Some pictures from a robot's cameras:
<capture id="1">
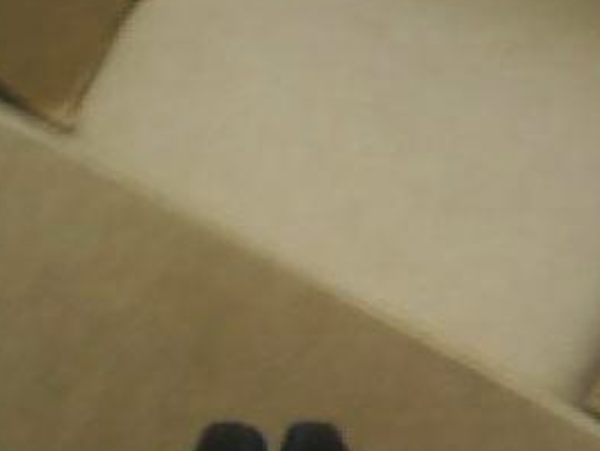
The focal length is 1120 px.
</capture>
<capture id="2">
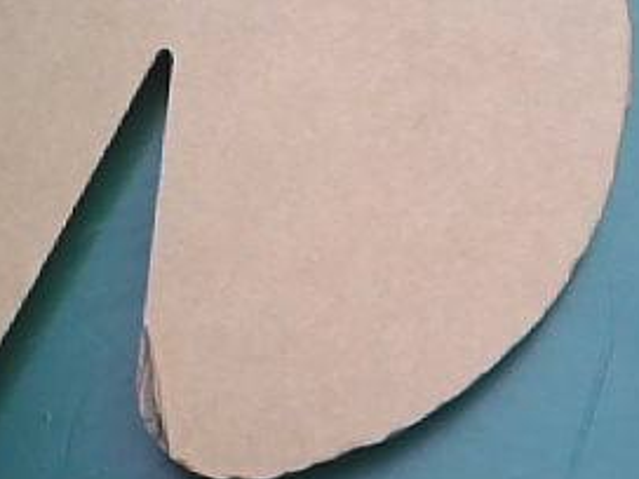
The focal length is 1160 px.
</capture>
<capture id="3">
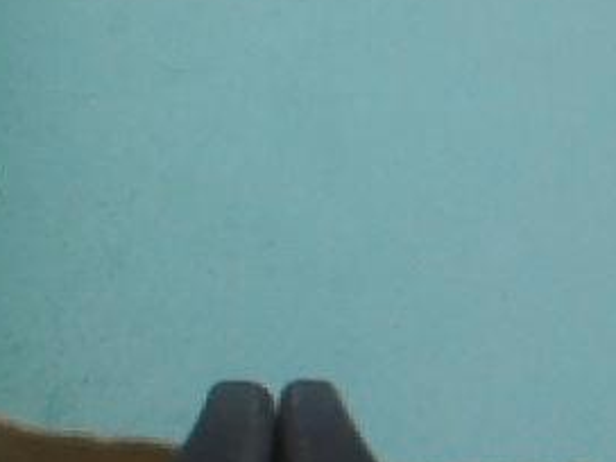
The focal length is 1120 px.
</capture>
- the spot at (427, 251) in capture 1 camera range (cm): 38.8
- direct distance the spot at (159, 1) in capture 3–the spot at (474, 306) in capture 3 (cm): 17.1
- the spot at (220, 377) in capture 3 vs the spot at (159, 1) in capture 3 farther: spot at (159, 1) in capture 3
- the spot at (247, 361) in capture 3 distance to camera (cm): 38.2
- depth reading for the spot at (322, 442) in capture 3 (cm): 10.3
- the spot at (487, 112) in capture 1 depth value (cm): 39.9
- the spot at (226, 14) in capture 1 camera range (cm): 40.5
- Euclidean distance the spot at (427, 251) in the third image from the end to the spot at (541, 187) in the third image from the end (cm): 4.6
